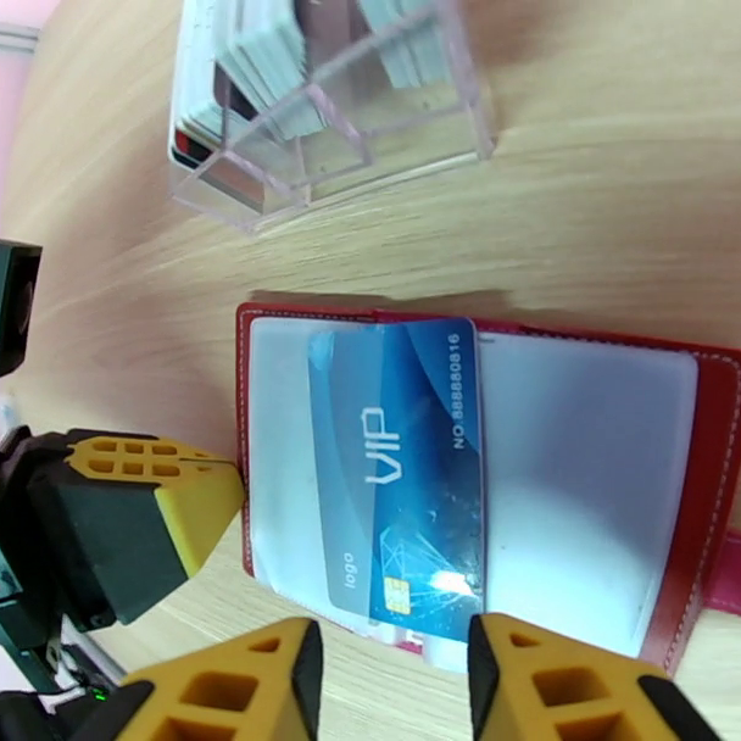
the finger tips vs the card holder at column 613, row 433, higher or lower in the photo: lower
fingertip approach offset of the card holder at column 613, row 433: 1.2 inches
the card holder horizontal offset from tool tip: right 1.8 inches
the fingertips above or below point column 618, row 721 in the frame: above
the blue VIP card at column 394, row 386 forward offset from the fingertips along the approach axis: 2.2 inches
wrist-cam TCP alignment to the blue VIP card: left 0.0 inches and up 1.0 inches
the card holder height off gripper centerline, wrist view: up 1.1 inches
